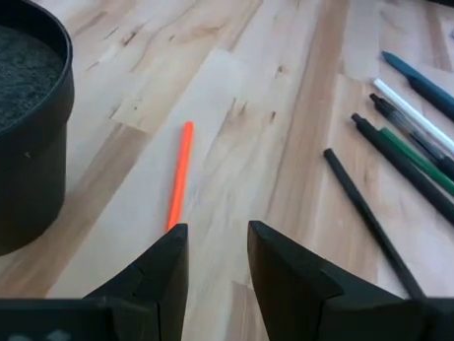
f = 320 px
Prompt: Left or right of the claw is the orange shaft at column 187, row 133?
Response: left

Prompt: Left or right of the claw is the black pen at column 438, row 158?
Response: right

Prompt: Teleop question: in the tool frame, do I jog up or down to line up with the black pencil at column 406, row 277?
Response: down

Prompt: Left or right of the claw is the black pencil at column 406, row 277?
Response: right

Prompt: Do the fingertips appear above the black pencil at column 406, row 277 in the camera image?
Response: yep

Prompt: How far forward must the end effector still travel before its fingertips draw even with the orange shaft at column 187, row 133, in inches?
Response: 5.9 in

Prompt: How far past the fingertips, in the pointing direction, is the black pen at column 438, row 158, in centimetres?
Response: 16.1 cm

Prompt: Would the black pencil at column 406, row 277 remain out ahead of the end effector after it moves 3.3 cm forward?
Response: yep

